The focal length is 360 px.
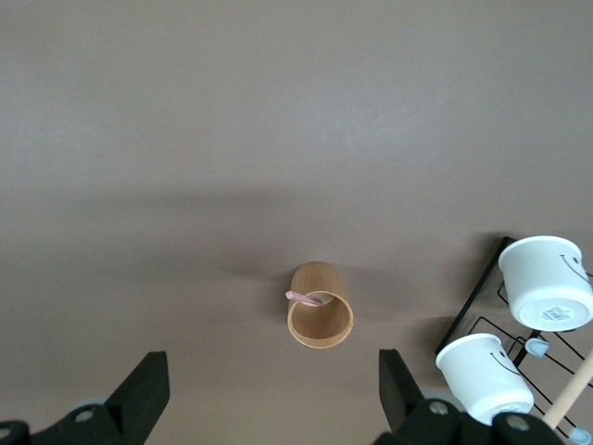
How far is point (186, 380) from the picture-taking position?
0.611 meters

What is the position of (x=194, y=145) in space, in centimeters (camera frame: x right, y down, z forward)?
(-15.5, -11.7, 53.1)

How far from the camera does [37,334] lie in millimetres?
595

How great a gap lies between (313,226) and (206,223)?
0.166 metres

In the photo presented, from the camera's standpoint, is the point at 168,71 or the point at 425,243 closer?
the point at 168,71

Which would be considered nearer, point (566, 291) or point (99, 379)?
point (566, 291)

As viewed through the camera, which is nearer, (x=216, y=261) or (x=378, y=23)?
(x=378, y=23)

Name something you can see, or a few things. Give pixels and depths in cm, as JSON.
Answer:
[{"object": "chopstick", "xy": [305, 298], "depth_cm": 43.9}, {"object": "tan cup", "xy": [321, 318], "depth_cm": 52.0}]

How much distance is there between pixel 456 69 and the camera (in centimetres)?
50.5

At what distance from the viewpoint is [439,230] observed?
553mm

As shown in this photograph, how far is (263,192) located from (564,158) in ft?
1.484

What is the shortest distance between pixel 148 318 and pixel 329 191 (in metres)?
0.361

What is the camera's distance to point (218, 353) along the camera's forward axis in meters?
0.600

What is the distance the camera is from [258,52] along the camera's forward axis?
50.3 centimetres

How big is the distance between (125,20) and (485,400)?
2.246ft

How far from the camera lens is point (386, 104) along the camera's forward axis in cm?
51.6

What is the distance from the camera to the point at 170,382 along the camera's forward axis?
24.10 inches

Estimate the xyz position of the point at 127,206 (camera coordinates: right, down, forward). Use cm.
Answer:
(-26.4, -2.7, 55.1)
